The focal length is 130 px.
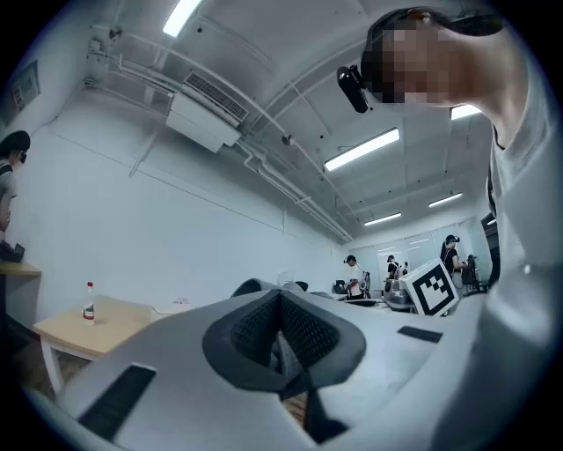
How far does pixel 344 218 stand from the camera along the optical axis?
470.5 cm

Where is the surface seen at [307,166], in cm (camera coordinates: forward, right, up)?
(314.9, 66.2, 147.6)

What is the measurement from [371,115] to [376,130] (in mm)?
380

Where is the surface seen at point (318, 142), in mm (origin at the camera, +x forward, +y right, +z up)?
(2491, 797, 1742)

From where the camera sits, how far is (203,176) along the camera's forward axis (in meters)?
1.777

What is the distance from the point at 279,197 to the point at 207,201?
5.547 feet

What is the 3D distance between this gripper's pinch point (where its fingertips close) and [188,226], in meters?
1.793

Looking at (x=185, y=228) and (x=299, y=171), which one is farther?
(x=299, y=171)

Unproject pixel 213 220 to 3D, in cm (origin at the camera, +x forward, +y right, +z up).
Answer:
(175.2, -95.3, 5.7)

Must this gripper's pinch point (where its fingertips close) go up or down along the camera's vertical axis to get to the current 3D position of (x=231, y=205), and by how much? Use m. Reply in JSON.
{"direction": "up", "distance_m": 0.359}

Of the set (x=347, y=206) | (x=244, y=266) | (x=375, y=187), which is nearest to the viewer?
(x=244, y=266)

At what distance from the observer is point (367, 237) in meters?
4.932

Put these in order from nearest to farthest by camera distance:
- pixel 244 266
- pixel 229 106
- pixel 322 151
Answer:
pixel 229 106 → pixel 244 266 → pixel 322 151

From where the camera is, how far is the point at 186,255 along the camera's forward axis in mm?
1371

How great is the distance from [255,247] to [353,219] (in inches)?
186.27

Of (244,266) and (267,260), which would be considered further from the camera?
(267,260)

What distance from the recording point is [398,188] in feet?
11.676

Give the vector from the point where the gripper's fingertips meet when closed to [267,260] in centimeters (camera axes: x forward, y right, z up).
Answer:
(221.0, -24.4, -58.3)

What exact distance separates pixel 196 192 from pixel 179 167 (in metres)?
0.442

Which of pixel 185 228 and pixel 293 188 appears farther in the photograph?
pixel 293 188

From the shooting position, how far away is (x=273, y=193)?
2.934 m

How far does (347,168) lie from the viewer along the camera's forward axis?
3.162 m

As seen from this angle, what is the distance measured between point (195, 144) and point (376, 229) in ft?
20.561

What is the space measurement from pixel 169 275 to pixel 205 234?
2.182ft

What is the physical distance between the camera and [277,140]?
248.5cm

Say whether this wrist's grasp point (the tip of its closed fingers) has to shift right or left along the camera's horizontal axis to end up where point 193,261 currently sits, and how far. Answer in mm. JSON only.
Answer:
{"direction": "left", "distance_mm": 1073}

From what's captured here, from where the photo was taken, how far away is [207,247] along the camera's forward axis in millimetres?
1591
